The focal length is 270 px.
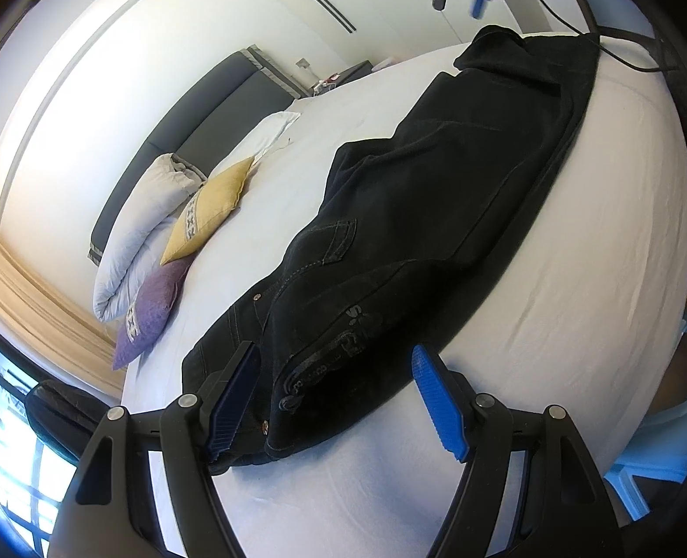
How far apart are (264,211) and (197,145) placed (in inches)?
59.19

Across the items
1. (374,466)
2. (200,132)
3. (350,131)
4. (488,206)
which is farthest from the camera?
(200,132)

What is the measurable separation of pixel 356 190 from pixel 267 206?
0.390m

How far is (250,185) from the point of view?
0.910 meters

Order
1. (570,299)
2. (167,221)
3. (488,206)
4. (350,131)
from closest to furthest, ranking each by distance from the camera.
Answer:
(570,299) < (488,206) < (350,131) < (167,221)

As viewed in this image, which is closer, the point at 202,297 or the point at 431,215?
the point at 431,215

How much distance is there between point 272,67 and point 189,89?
659mm

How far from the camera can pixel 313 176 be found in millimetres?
519

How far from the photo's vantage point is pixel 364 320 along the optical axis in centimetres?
14.6

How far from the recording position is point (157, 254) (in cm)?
121.8

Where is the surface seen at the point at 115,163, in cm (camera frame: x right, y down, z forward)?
(-176.1, -89.1, 140.1)

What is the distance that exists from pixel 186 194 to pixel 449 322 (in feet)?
4.751

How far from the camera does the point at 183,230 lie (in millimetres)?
858

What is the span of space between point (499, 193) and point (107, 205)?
2.325 metres

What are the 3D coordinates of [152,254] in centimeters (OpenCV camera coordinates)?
(-103.5, -13.0, 121.1)

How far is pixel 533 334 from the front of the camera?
12.7cm

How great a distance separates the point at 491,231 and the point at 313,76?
2.366m

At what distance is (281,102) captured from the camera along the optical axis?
5.447 feet

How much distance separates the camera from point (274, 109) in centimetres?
165.4

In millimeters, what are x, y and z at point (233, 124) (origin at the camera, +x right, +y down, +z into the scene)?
(-776, -1093, 1594)

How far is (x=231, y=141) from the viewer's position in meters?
1.621

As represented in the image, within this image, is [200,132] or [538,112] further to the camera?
[200,132]

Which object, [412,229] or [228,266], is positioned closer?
[412,229]
